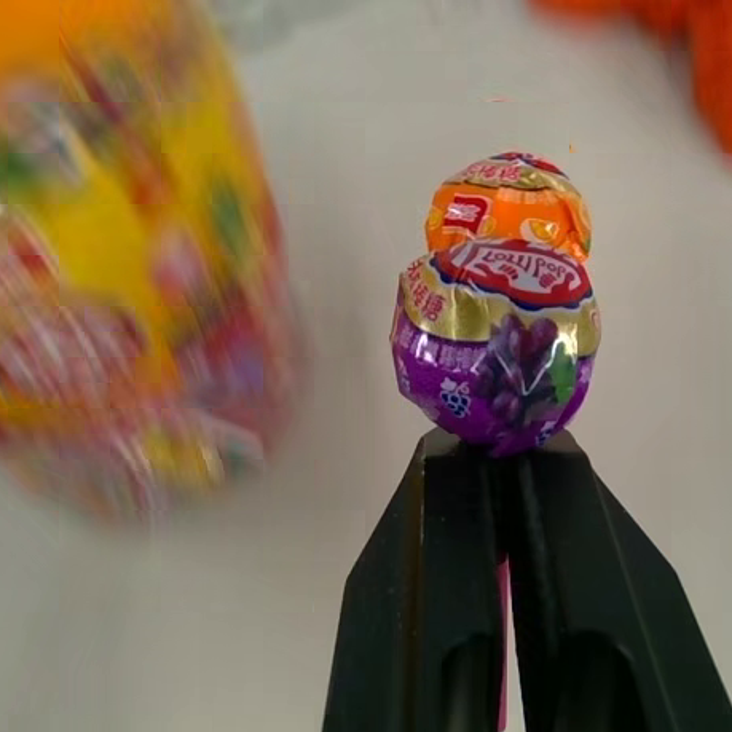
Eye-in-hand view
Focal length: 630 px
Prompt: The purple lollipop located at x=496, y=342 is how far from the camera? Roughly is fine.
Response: The depth of the purple lollipop located at x=496, y=342 is 7 cm.

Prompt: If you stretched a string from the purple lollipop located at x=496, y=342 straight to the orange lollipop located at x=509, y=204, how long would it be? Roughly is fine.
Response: Taking depth into account, the purple lollipop located at x=496, y=342 and the orange lollipop located at x=509, y=204 are 4 cm apart.

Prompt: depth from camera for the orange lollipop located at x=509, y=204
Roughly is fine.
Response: Along the camera's viewing axis, the orange lollipop located at x=509, y=204 is 11 cm out.

